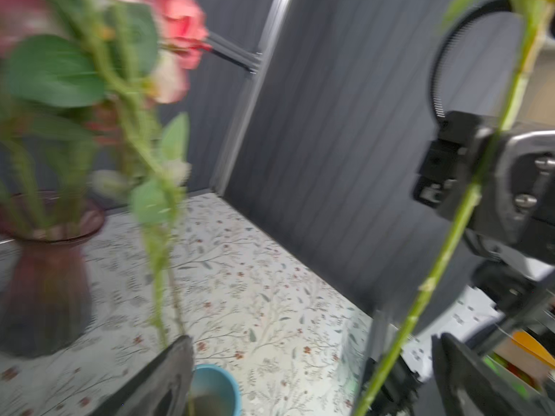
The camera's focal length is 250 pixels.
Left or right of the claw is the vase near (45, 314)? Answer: Left for the vase near (45, 314).
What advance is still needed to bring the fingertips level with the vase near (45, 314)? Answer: 6.6 inches.
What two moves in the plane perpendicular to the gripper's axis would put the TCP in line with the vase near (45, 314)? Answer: Shift 14.1 inches to the left and 7.0 inches down.
